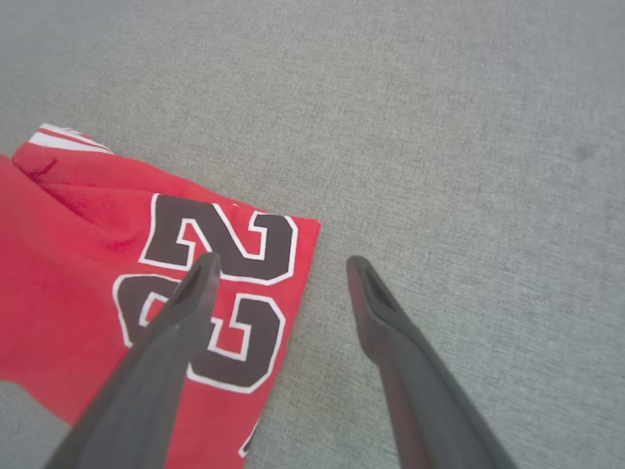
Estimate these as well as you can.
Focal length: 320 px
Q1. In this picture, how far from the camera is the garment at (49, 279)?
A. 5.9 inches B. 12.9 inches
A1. A.

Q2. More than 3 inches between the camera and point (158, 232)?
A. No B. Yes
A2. B.

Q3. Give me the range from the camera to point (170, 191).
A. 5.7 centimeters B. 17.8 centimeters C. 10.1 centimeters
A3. B.

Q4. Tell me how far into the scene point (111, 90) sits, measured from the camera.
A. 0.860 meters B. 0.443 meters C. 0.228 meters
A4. C.

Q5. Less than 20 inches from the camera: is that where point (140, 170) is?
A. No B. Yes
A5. B.

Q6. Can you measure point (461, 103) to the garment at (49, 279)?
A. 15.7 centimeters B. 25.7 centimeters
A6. B.

